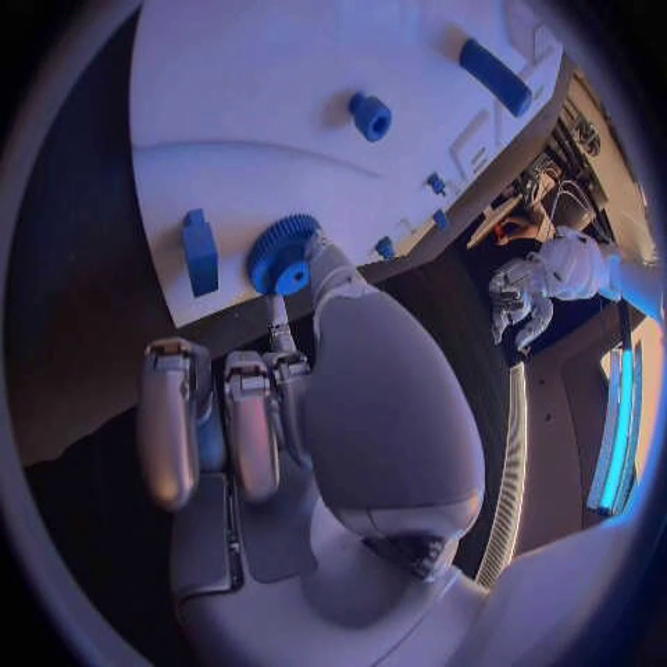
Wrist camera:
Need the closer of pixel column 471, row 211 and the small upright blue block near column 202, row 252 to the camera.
the small upright blue block near column 202, row 252

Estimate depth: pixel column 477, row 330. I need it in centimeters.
about 156.8 cm

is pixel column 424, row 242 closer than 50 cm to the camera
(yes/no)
yes

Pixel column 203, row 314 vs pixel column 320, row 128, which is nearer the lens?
pixel column 320, row 128

